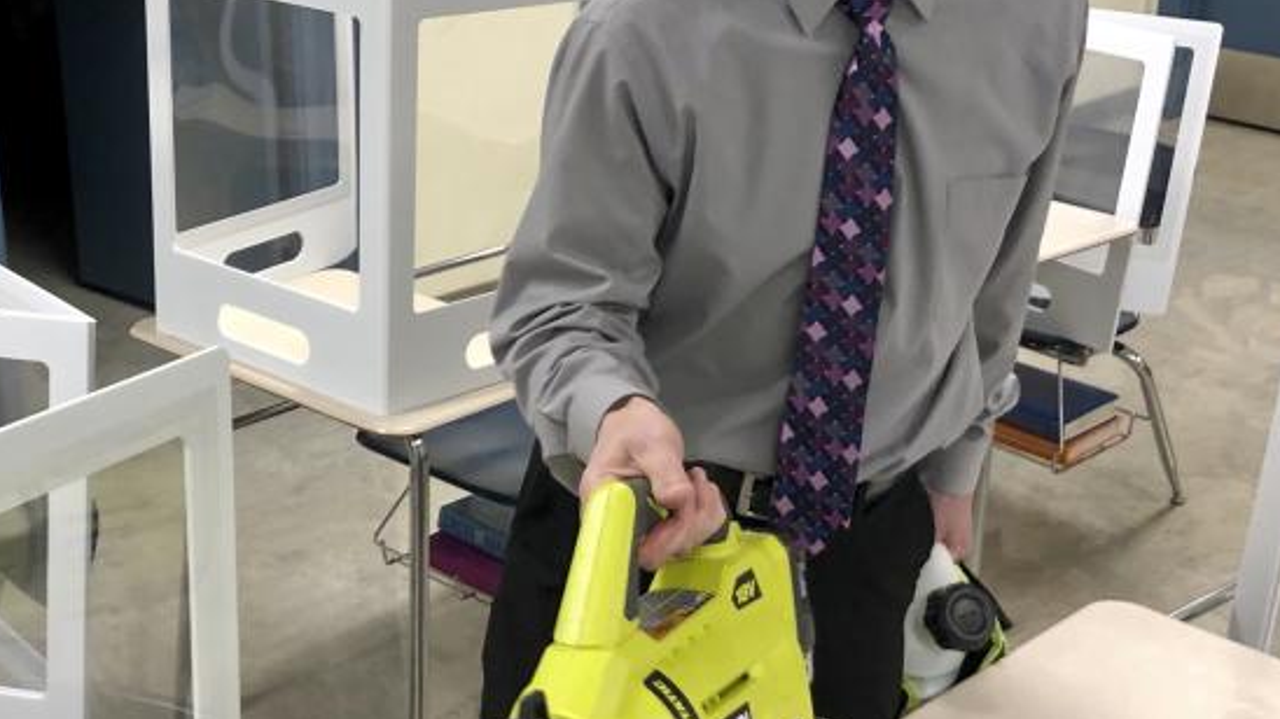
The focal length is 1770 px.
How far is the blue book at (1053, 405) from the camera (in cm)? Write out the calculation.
Endpoints: (1016, 373), (1122, 405)
Actual size ≈ 20.4 cm
Apparent size = √((1122 − 1016)² + (405 − 373)²) = 111 px
Distance = focal length × actual size ÷ apparent size = 1770 × 20.4 ÷ 111 = 325.3 cm
